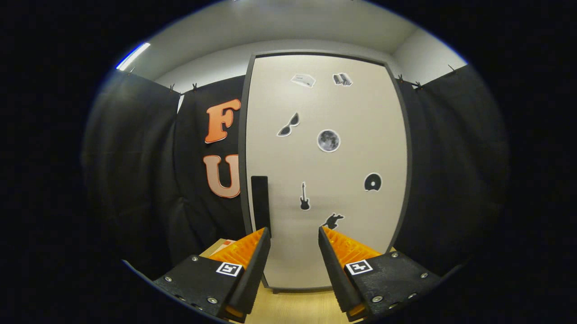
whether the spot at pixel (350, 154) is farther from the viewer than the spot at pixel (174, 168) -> no
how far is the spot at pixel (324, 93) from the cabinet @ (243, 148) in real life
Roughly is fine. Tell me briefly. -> Around 212mm, point to point.
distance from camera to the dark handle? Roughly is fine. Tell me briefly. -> 273mm or so.
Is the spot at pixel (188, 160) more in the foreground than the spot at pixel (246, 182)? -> no
